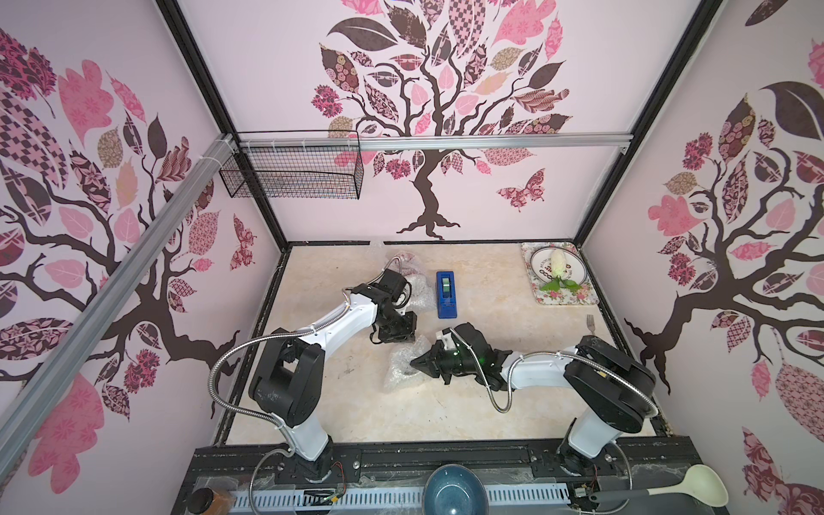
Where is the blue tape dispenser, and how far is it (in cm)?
(447, 297), 100.1 cm
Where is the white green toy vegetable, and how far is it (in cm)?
(558, 257), 112.6 cm
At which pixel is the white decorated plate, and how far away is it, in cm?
(576, 269), 113.1 cm
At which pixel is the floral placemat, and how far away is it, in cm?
(560, 275), 108.7 cm
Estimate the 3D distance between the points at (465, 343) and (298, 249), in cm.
83.7
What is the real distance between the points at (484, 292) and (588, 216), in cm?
50.1
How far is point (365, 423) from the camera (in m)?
0.816
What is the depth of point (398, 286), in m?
0.749
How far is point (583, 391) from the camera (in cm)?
47.4
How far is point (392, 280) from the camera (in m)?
0.735
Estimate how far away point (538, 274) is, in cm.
110.8
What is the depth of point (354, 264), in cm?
115.6
